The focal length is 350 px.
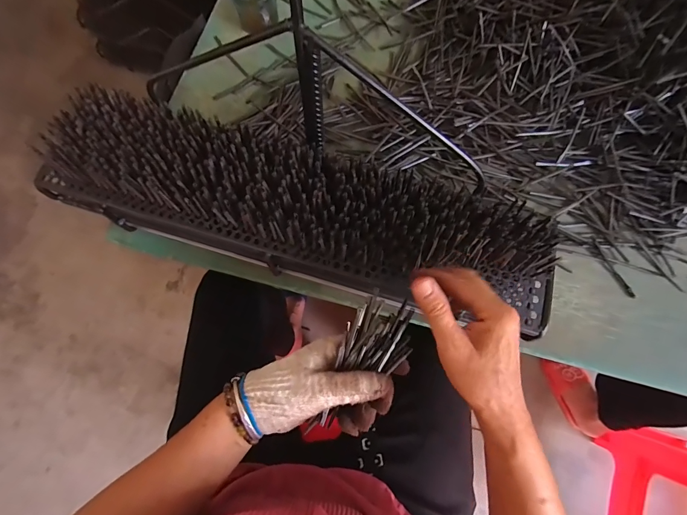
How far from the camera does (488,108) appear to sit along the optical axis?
0.521 meters

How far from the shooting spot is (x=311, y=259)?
0.387m

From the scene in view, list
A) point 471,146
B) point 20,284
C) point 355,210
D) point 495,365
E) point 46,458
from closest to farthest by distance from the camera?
point 495,365
point 355,210
point 471,146
point 46,458
point 20,284

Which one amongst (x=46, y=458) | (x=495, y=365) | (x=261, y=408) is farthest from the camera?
(x=46, y=458)

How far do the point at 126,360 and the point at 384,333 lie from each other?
1001 mm

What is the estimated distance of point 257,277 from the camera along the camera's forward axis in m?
0.465

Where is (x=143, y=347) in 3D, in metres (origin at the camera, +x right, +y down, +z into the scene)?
(-0.594, 0.266, 1.029)

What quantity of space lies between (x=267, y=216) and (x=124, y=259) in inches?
34.93

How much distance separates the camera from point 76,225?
102.7 cm

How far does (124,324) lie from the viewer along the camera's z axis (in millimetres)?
1055

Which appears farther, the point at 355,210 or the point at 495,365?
the point at 355,210

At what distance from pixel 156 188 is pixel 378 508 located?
42.3 cm

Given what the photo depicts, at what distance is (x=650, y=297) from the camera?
465 mm

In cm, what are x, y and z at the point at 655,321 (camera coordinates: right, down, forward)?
(41.8, 8.5, 46.4)

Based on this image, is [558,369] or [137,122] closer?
[137,122]

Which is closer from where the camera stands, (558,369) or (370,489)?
(370,489)

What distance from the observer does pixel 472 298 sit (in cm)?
27.8

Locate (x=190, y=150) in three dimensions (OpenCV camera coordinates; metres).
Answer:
(-0.169, -0.118, 0.383)

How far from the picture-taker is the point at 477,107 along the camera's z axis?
523 millimetres

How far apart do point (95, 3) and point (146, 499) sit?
52.76 inches

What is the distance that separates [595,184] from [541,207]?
80 mm

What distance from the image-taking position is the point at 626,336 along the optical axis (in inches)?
18.15

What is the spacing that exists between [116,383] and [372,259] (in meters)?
1.007
